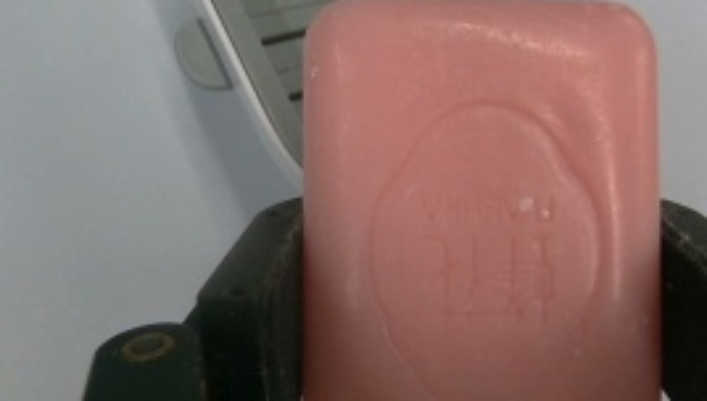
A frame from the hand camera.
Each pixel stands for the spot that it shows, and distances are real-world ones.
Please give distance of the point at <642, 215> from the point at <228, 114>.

about 5.5 inches

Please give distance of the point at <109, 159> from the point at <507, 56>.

about 5.6 inches

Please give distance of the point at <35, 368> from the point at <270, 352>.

about 5.1 inches

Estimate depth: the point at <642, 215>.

about 3.0 inches

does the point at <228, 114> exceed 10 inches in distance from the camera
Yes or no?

no

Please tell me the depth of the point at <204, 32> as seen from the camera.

about 5.7 inches

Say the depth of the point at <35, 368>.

about 6.7 inches

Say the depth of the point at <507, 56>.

about 3.1 inches

